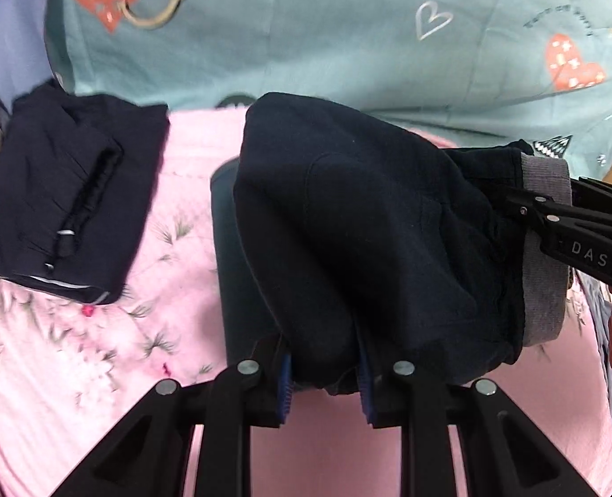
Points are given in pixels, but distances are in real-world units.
- direct distance the spot at <278, 350>–the spot at <521, 379>: 0.295 meters
- point-to-point distance the spot at <377, 114>–the spot at <364, 201>: 0.235 meters
- the spot at <377, 114> distance from viewpoint: 0.290 meters
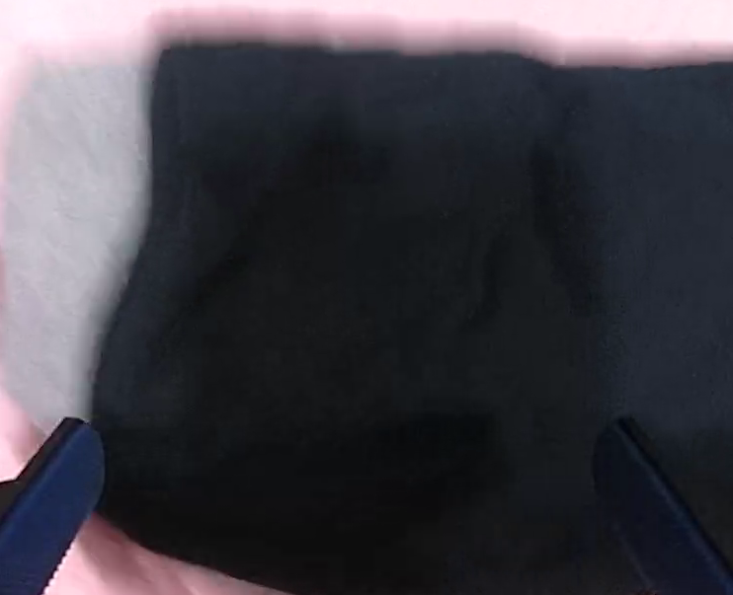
- direct distance the spot at <161, 513>–the spot at <715, 224>: 0.170 meters
- point-to-point distance the spot at <284, 276>–the spot at <692, 96>: 0.139 meters
- the spot at <515, 183> distance from viewpoint: 0.157 meters
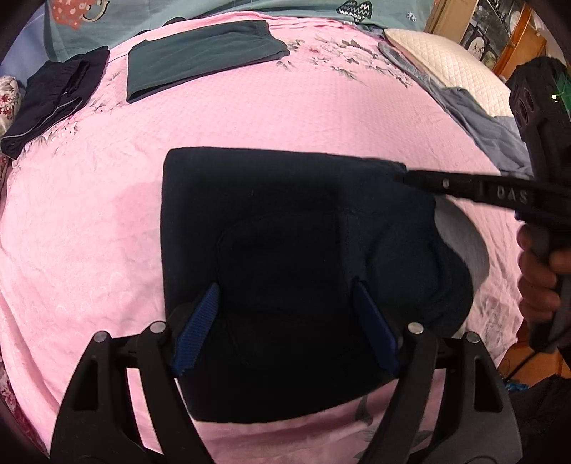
- direct distance the spot at <439, 120>–the spot at <341, 215>: 0.367 meters
- point-to-point distance the spot at <407, 82>–the spot at <438, 175>: 0.377 meters
- the spot at <335, 262> distance from viewpoint: 0.119 meters
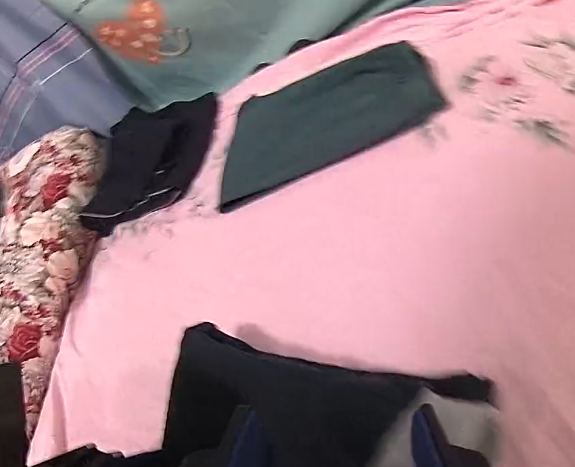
- direct distance the spot at <208, 265>–the spot at <546, 141>: 0.350 meters
- point-to-point distance the spot at <316, 137>–the spot at <145, 398>: 0.318 meters
- the spot at <316, 137> distance from viewpoint: 0.437 meters
